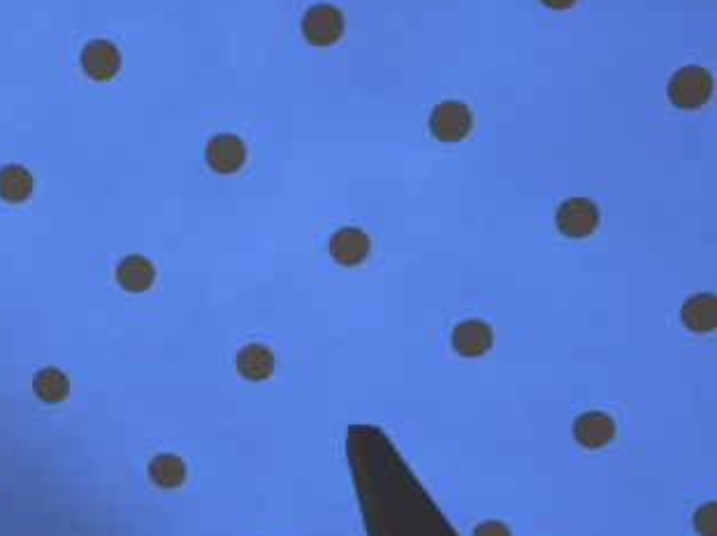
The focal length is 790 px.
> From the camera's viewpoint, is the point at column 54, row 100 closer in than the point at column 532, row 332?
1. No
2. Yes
2
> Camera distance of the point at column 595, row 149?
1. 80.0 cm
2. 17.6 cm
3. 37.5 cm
2
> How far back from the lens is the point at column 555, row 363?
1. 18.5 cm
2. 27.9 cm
1
